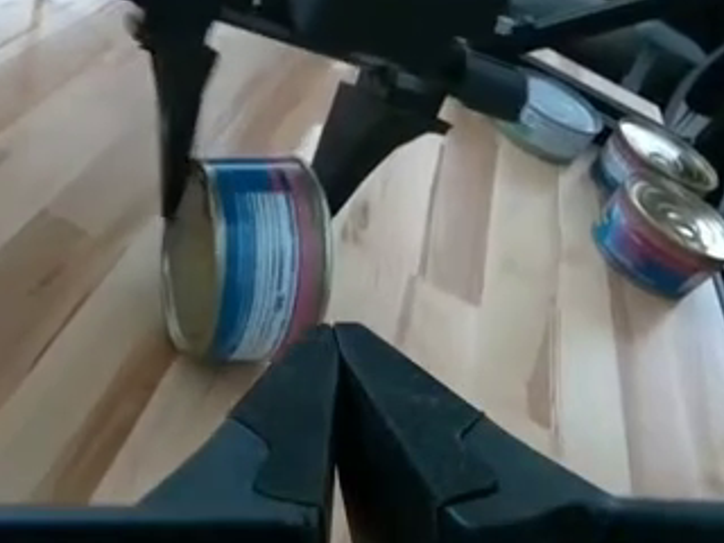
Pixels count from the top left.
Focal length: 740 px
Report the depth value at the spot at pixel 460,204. 49.1 cm.
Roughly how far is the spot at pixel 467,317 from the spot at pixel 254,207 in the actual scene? 18.3 cm.
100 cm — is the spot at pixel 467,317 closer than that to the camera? Yes.
